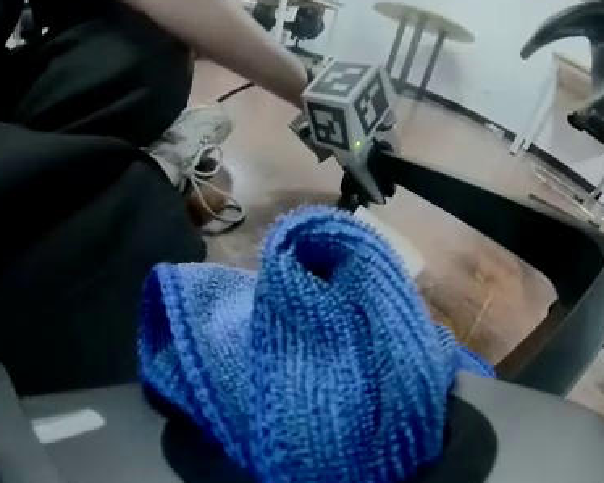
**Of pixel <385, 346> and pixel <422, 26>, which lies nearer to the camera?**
pixel <385, 346>

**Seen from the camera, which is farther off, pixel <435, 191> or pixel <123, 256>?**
pixel <435, 191>

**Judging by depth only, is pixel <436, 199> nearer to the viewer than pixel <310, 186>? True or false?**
true

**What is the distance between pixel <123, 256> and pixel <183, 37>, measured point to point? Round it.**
about 25 cm

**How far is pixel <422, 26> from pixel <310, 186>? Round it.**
about 242 cm

